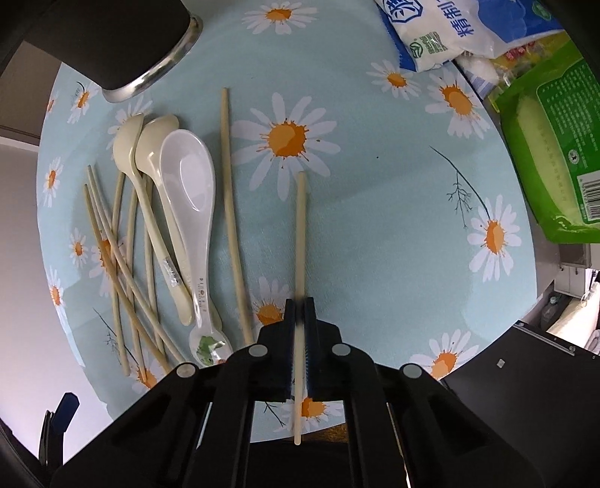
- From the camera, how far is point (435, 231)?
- 0.123 m.
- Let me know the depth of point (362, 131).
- 0.121 m.
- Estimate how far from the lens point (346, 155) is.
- 0.123 m.
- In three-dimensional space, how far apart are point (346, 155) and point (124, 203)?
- 0.157 m.
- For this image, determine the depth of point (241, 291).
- 0.129 m.
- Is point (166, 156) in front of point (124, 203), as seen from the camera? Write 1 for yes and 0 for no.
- 1
